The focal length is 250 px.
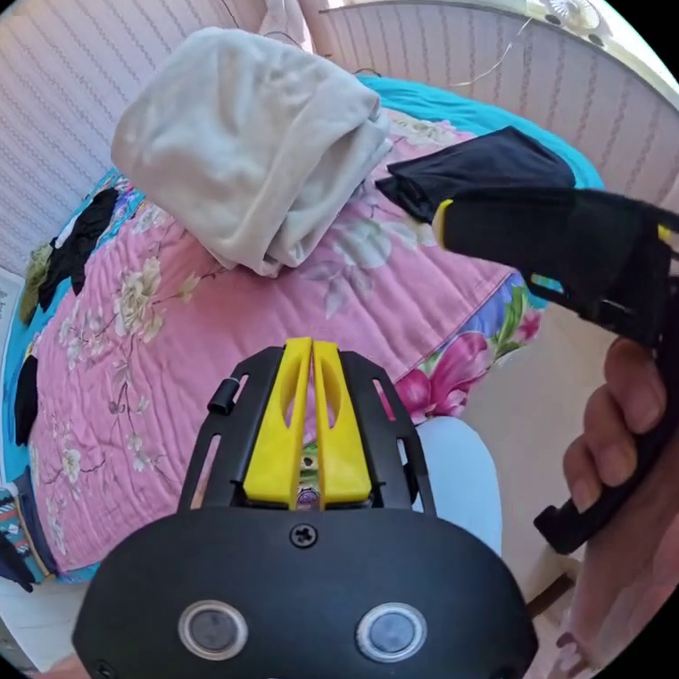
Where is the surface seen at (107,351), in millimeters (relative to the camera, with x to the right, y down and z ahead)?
(-488, 25, 389)

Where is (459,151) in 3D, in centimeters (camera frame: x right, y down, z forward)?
(22.4, -33.4, 35.1)

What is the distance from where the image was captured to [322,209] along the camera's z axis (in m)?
0.27

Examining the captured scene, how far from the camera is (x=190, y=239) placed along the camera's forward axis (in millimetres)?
426

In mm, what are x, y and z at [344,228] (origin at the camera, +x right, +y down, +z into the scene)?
(10, -164, 355)

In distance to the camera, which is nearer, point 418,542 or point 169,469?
point 418,542

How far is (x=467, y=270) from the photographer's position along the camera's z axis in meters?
0.30

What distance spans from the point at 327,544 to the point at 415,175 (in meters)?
0.46

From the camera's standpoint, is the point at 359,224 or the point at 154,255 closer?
the point at 359,224

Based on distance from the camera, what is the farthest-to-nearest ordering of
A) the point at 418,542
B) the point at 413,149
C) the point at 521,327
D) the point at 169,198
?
the point at 413,149, the point at 521,327, the point at 169,198, the point at 418,542

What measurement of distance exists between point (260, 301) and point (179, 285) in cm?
18.7

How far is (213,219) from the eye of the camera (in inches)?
10.13

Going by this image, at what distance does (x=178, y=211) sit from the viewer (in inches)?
9.97

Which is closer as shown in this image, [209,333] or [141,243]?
[209,333]

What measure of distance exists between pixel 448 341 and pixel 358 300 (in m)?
0.12

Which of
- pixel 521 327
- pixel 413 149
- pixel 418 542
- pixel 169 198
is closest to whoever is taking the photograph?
pixel 418 542

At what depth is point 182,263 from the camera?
40.6 cm

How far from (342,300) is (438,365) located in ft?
0.47

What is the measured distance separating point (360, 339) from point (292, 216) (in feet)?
0.53

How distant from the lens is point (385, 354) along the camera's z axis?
0.29m

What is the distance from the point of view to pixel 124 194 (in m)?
0.64

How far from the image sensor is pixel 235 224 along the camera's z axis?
25.9 centimetres

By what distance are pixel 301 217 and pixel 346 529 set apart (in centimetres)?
27.9
